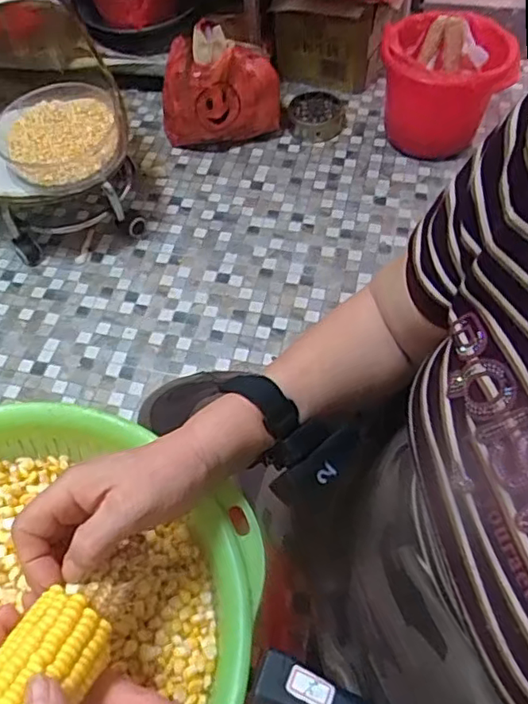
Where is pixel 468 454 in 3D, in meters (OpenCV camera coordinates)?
(0.109, 0.055, 0.319)

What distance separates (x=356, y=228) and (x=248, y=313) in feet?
1.042

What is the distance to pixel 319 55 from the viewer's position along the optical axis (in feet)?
4.687

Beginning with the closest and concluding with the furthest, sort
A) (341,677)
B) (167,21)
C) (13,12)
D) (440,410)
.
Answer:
(440,410) → (341,677) → (13,12) → (167,21)

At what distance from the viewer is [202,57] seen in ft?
4.130

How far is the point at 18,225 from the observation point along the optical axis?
1.304 m

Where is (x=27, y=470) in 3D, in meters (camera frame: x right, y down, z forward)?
(-0.188, 0.094, 0.468)

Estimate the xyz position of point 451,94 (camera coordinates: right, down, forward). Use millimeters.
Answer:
(396, -544, 1246)

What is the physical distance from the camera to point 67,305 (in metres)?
1.241

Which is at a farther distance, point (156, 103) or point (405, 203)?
point (156, 103)

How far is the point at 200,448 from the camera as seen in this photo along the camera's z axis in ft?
1.242

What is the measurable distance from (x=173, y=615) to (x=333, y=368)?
0.205m

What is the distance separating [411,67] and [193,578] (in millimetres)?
1149

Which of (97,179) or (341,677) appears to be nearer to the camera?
(341,677)

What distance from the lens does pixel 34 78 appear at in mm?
1421

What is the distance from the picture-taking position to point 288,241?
128.9cm

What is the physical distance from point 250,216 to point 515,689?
115.8cm

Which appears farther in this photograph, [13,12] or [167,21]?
[167,21]

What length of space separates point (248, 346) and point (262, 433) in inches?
29.78

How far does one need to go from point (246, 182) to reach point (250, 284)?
11.59 inches

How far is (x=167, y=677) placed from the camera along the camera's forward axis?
1.276 feet

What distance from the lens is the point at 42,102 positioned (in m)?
1.182

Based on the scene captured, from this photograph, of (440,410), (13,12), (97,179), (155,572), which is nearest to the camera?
(440,410)
